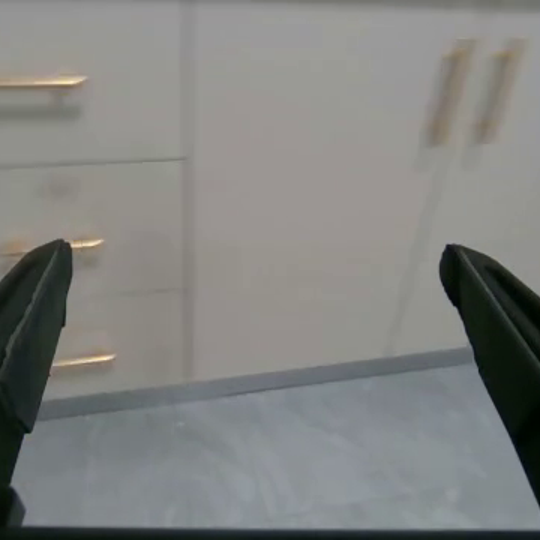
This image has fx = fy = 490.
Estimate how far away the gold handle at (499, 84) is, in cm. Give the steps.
Physical span ≈ 14.7 cm
Endpoints: (481, 143), (513, 40)
Apparent span = √((513 − 481)² + (143 − 40)²) = 108 px
Depth = focal length × physical span ÷ apparent span = 490 × 14.7 ÷ 108 = 66.7 cm
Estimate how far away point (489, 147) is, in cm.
76.3
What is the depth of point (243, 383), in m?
1.051
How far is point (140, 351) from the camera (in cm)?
88.2
